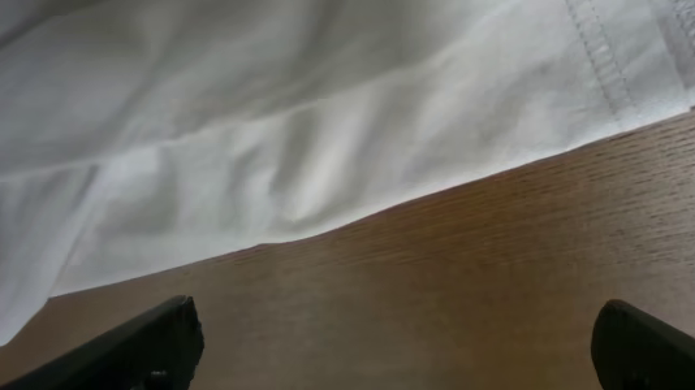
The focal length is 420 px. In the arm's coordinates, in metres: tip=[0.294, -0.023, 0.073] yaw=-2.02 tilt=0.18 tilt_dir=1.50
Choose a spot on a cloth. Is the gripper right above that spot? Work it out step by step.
Cloth: at (254, 83)
Where the gripper would land: (432, 153)
Error right in the image ~ -0.072 m
Error up in the image ~ 0.025 m
Image right, in the arm's axes = (cos(yaw), sin(yaw)) = (cos(-2.02), sin(-2.02)) = (-0.434, -0.901)
Image up, in the arm's axes = (-sin(yaw), cos(yaw)) = (0.901, -0.434)
Move = error right * image right + error up * image up = -0.072 * (-0.434, -0.901) + 0.025 * (0.901, -0.434) = (0.054, 0.054) m
New position = tip + move = (0.294, -0.023) + (0.054, 0.054) = (0.348, 0.031) m
Distance to move = sqrt(0.054**2 + 0.054**2) = 0.076 m
Lined up (within 0.02 m)? 0.076 >= 0.02, so no
